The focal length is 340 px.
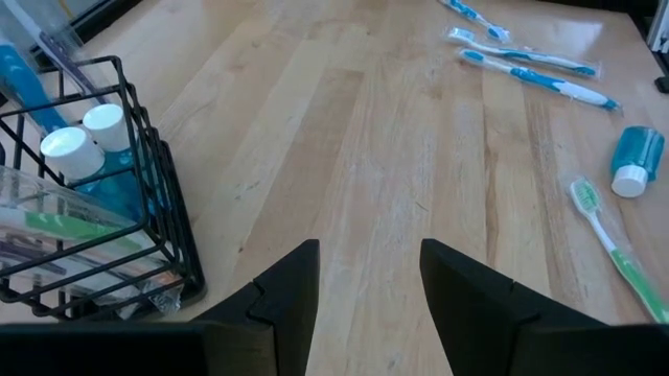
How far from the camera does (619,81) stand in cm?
41.8

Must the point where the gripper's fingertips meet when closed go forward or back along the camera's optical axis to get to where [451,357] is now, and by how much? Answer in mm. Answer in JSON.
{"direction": "back", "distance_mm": 24}

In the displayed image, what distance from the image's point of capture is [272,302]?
0.066m

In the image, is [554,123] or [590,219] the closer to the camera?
[590,219]

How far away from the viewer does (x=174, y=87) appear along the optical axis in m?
0.374

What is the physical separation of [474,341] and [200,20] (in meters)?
0.520

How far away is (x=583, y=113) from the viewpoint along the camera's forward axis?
0.377 meters

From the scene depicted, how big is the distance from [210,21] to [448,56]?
32.5cm

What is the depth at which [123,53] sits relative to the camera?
1.336ft

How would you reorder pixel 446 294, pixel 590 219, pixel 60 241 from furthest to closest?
pixel 590 219, pixel 60 241, pixel 446 294

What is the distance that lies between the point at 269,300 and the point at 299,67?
1.251ft

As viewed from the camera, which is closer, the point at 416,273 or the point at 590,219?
the point at 416,273

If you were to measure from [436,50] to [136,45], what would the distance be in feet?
1.252

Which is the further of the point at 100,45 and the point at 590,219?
the point at 100,45

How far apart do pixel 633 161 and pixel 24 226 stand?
0.436 m

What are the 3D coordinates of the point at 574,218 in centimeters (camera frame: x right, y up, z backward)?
(20.6, -2.4, -29.1)

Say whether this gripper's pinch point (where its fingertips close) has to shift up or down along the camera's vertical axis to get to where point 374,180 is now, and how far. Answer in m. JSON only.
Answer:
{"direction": "up", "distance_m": 0.029}

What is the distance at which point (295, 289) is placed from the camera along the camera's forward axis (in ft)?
0.237

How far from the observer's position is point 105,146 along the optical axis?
0.197 m

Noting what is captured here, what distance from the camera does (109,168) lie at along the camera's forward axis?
0.653ft

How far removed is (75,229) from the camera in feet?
0.498

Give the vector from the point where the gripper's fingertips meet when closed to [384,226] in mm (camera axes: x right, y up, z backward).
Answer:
(28, -10, -169)

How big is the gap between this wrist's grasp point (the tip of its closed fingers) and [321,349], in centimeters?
14.1

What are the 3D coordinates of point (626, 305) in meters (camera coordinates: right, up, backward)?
(0.213, -0.084, -0.246)

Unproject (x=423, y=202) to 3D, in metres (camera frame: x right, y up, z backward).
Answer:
(0.076, -0.009, -0.295)

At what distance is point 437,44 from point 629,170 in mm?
266

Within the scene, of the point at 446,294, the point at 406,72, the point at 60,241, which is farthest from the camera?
the point at 406,72
